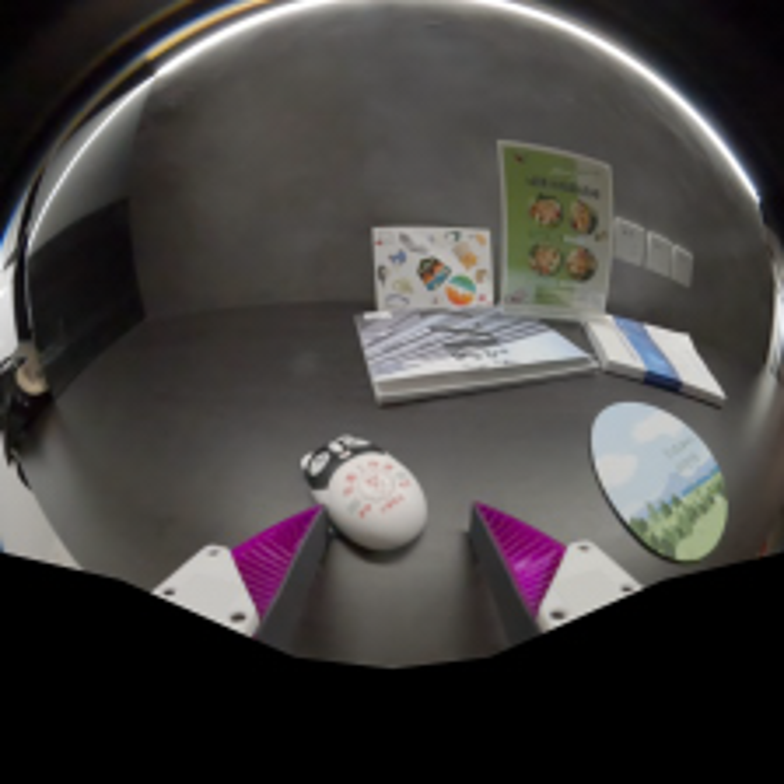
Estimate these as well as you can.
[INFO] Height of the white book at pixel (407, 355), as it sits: 0.025 meters.
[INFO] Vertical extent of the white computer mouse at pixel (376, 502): 0.036 meters.
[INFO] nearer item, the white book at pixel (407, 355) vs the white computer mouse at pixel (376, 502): The white computer mouse.
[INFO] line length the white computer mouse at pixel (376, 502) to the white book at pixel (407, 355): 0.224 meters.
